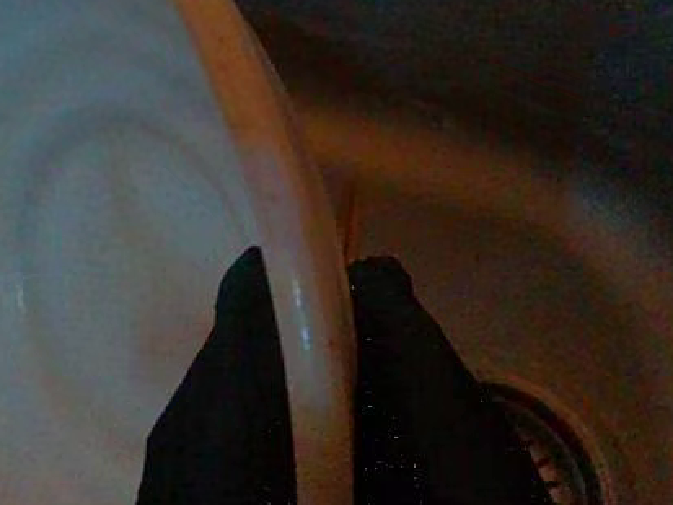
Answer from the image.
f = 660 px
Input: The spot at pixel (651, 277): less than 150 mm from camera?
Output: no
Input: I want to know how far the spot at pixel (124, 377) is from the spot at pixel (651, 277). Tell me briefly.
Output: Roughly 254 mm.
Input: Is the spot at pixel (432, 46) more remote from the camera than the spot at pixel (302, 455)?
Output: yes
Input: Is the spot at pixel (124, 377) located more distant from the camera compared to the spot at pixel (481, 228)?
Output: no
